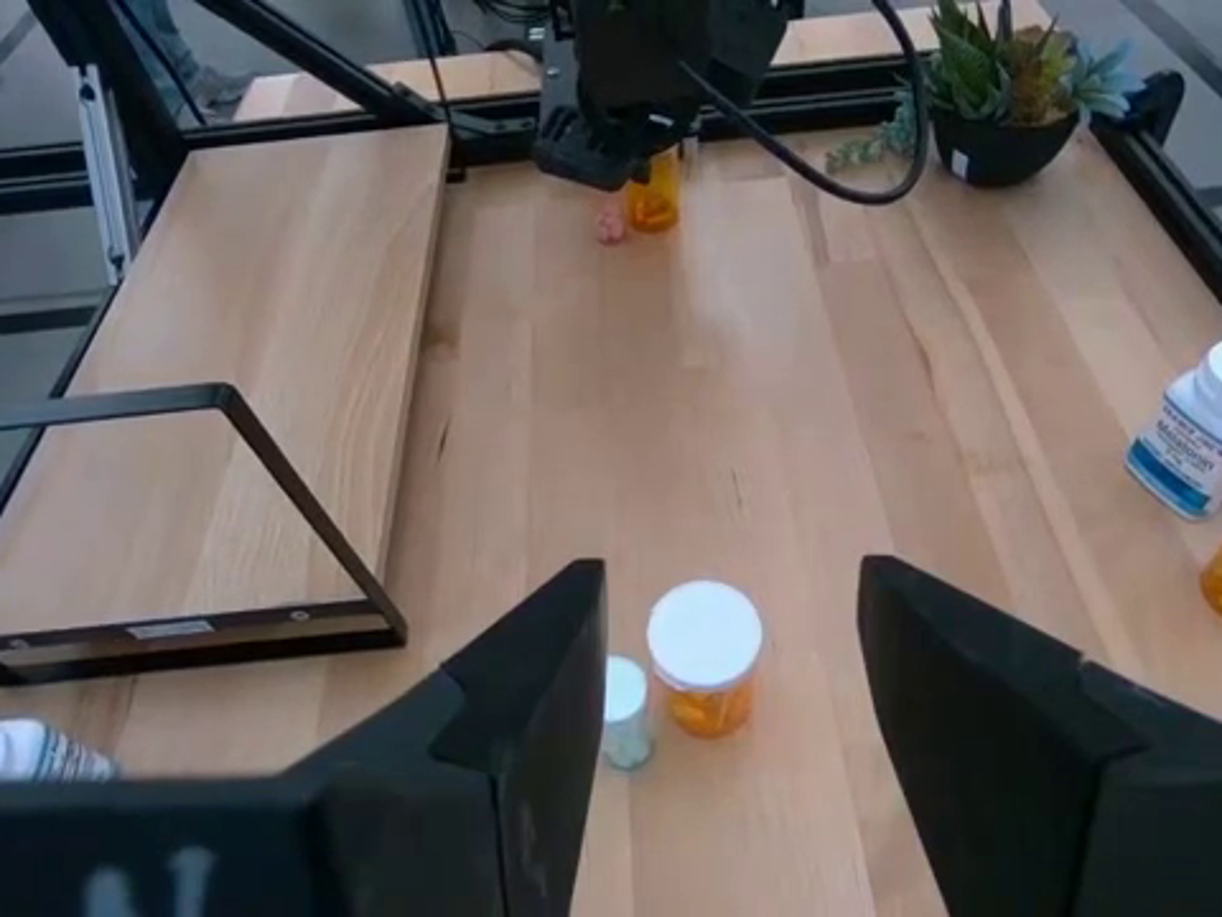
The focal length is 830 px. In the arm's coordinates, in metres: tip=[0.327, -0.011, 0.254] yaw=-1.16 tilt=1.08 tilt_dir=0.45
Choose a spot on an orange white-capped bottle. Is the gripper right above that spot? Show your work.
Orange white-capped bottle: at (706, 655)
Where the gripper would land: below the picture
Error right in the picture ≈ -0.011 m
Error up in the picture ≈ 0.092 m
Picture right, in the arm's axes = (cos(yaw), sin(yaw)) = (cos(-1.16), sin(-1.16)) = (0.399, -0.917)
Picture up, in the arm's axes = (-sin(yaw), cos(yaw)) = (0.917, 0.399)
Move = error right * picture right + error up * picture up = -0.011 * (0.399, -0.917) + 0.092 * (0.917, 0.399) = (0.080, 0.047) m
Target = tip + move = (0.327, -0.011) + (0.080, 0.047) = (0.407, 0.036) m
Distance to move = sqrt(0.080^2 + 0.047^2) = 0.093 m
Lined up (within 0.02 m)? 0.093 >= 0.02, so no
